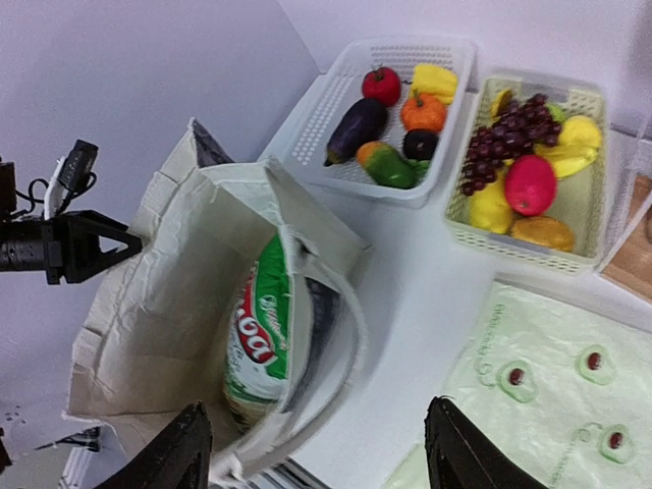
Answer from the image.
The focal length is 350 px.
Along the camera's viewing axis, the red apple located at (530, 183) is 37.6 cm out.
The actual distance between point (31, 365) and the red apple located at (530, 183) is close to 86.2 cm.
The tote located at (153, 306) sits 35.1 cm from the camera.
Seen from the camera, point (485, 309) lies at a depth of 42.5 cm.
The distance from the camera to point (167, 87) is 54.1 cm.
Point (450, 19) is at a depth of 48.4 cm.
